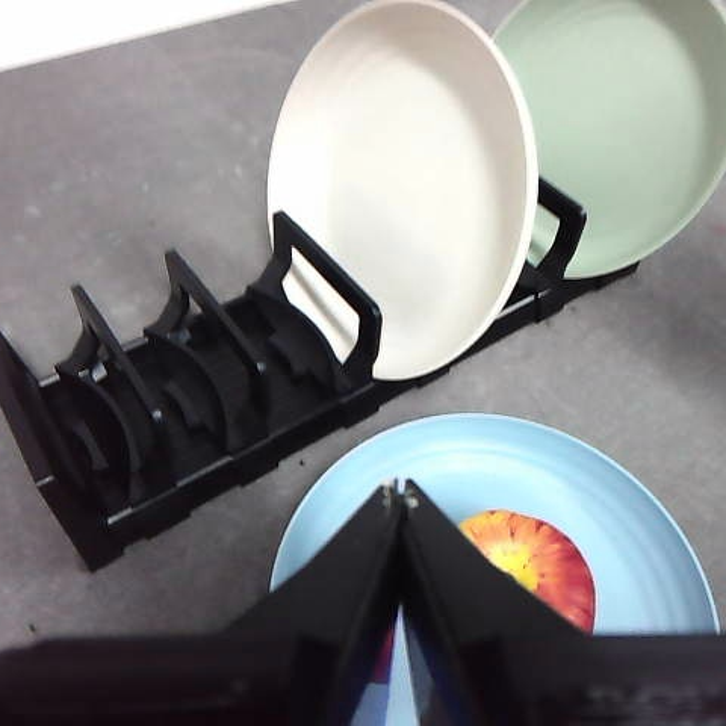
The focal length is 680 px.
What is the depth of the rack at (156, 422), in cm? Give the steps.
Real size: about 17.7 cm
Edge pixels: (20, 446), (339, 267)
Size in pixels = sqrt((339 - 20)^2 + (446 - 267)^2) = 366 px
Distance = focal length * real size / size in pixels = 680 * 17.7 / 366 = 32.9 cm
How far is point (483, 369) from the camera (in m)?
0.434
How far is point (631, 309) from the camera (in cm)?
47.8
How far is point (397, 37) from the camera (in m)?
0.372
